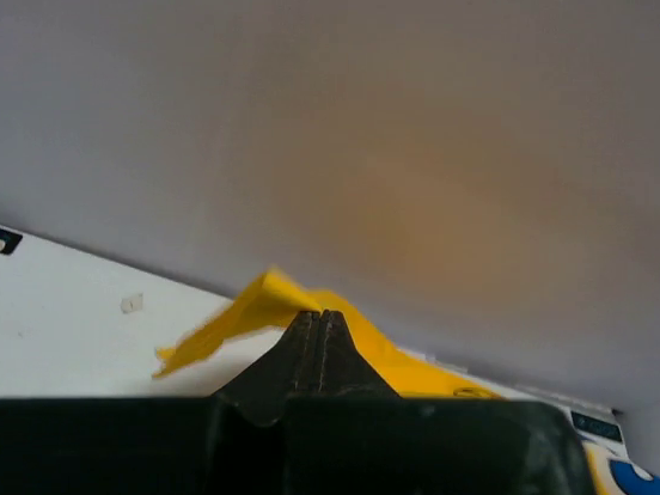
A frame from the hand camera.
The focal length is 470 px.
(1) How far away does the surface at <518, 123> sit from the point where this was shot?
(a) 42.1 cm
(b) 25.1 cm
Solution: a
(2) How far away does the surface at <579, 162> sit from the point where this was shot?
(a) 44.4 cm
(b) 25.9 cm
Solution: a
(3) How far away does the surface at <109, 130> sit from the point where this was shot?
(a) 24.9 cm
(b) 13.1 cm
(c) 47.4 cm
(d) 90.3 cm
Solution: c
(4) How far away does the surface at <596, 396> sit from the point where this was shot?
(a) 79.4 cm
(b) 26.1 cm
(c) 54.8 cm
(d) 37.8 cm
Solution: a
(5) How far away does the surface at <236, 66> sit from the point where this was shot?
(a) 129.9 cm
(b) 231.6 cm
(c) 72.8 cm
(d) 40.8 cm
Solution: d
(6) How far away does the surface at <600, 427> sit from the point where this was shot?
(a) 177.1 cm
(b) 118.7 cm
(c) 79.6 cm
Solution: c
